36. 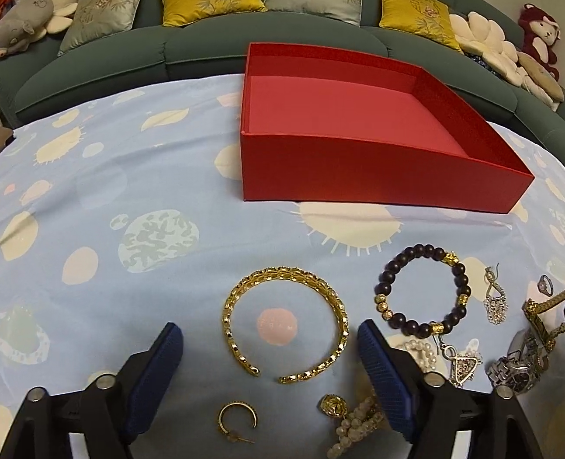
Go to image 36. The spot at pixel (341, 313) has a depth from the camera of 4.8 inches.
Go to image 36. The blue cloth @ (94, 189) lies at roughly 6.8 inches from the camera.
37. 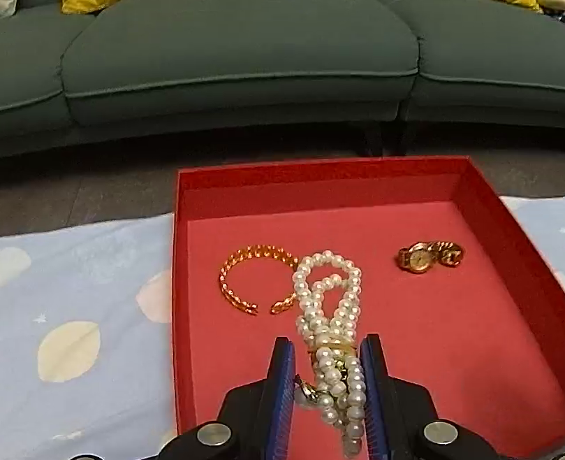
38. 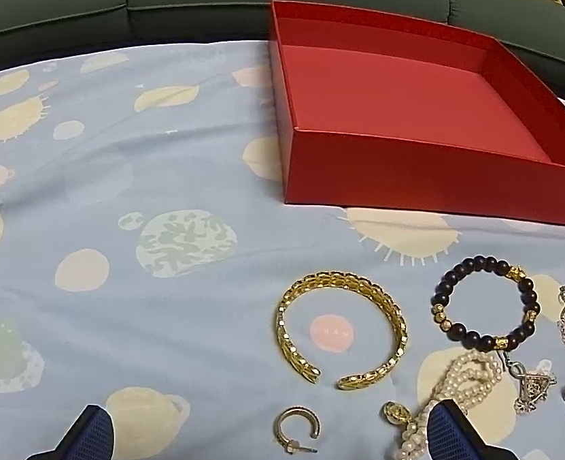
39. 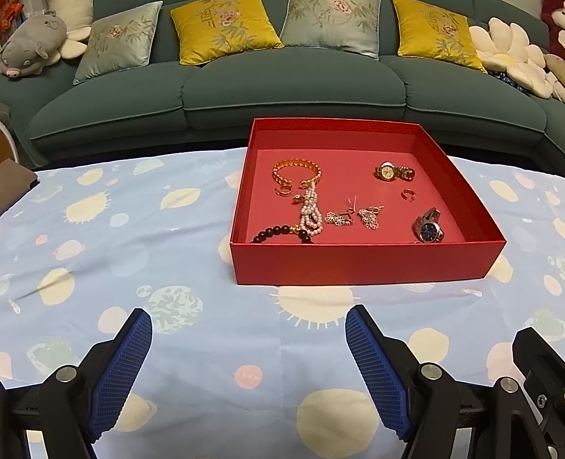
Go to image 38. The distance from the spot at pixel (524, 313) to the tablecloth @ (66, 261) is 9.5 inches.
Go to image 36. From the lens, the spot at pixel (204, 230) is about 6.0 inches away.
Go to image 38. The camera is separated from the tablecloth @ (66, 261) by 7.7 inches.
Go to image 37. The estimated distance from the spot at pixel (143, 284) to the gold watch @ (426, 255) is 8.1 inches.
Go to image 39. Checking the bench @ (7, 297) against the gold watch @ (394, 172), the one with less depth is the bench.
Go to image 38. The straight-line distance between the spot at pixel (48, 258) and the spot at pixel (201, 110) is 6.1 inches.
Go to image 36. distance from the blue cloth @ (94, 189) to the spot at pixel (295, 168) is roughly 6.0 inches
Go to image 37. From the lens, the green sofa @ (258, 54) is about 29.2 inches away.
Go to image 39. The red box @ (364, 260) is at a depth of 8.7 inches.
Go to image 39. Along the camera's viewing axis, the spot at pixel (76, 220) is 12.2 inches out.
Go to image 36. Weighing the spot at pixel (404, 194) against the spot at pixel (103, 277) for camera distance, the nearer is the spot at pixel (103, 277).
